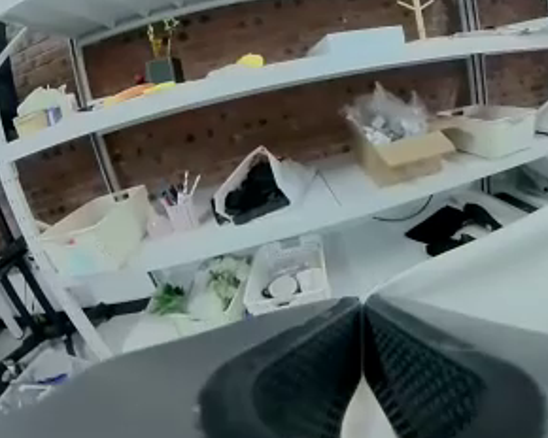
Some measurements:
Q: For this image, determine the depth of the point at (x=446, y=150).
A: 66.7 cm
Q: Nearer to camera: the point at (x=399, y=201), or the point at (x=223, y=57)?
A: The point at (x=399, y=201)
Q: distance camera the point at (x=110, y=87)
A: 123.8 cm
